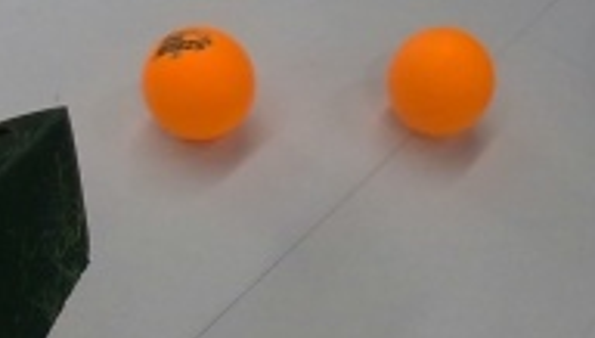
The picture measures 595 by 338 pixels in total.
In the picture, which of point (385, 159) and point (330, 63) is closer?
point (385, 159)

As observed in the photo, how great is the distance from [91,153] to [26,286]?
6.62 inches

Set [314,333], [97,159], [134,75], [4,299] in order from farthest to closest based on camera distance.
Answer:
[134,75], [97,159], [314,333], [4,299]

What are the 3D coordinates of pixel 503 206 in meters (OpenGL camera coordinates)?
(0.076, -0.014, -0.244)

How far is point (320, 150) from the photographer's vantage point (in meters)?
0.254

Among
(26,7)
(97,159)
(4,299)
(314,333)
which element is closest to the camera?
(4,299)

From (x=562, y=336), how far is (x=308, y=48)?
0.505 feet

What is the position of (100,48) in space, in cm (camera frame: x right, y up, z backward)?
(-8.0, 4.9, -27.9)

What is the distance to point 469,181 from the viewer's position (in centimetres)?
25.0

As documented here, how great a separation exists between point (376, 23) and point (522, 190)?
0.103m

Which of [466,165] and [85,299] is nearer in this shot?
[85,299]

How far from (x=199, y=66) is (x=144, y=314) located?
82mm

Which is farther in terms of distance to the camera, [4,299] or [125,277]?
[125,277]

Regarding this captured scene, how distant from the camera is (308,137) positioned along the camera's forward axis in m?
0.258

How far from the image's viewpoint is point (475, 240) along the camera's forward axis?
0.766 feet

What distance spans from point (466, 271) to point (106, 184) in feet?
0.418

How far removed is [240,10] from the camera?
0.301 metres

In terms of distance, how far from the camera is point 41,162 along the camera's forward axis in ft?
0.283

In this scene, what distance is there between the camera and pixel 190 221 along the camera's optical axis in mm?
229

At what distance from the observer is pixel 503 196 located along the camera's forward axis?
24.7 cm

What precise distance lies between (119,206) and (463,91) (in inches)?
4.94

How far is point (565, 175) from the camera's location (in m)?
0.256

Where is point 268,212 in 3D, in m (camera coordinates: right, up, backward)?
(-0.010, -0.015, -0.234)
